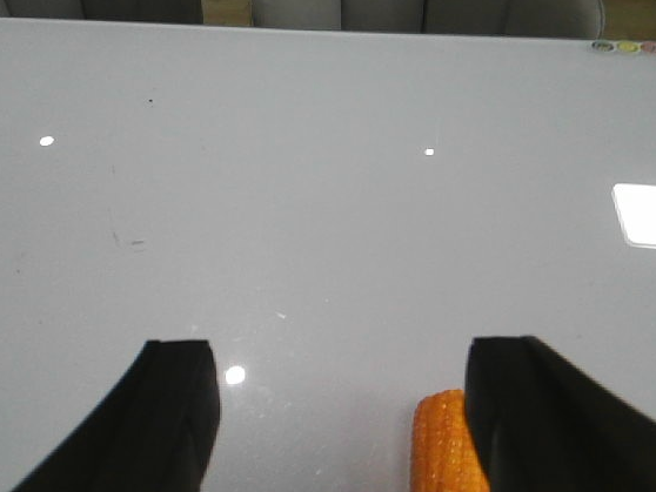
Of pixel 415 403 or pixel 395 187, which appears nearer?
pixel 415 403

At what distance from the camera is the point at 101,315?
43.2cm

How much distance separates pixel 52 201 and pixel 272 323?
0.25 metres

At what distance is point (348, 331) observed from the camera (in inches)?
16.54

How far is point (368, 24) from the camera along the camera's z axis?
2.833 feet

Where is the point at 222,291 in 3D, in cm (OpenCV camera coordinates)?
(-8.1, 3.5, 44.6)

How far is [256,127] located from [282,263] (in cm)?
19.2

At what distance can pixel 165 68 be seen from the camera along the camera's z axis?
67.8 centimetres

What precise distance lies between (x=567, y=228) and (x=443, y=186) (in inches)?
4.33

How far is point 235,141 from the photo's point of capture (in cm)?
57.7

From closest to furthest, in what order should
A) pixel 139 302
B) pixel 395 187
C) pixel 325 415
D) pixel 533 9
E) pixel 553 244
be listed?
pixel 325 415
pixel 139 302
pixel 553 244
pixel 395 187
pixel 533 9

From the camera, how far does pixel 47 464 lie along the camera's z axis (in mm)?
79

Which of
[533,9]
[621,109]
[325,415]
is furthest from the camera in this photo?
[533,9]

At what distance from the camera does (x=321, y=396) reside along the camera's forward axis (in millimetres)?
386

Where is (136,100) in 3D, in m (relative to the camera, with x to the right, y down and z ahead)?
(-0.209, -0.160, 0.633)

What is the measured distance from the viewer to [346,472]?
35.2 cm

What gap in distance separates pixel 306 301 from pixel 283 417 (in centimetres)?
9.3

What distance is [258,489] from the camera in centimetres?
34.6

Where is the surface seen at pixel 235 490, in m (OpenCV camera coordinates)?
(-0.054, 0.143, 0.346)

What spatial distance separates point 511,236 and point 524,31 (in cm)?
44.0

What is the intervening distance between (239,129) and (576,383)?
0.53 m

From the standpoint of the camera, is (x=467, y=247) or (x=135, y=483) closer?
(x=135, y=483)

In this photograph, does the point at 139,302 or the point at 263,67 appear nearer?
the point at 139,302
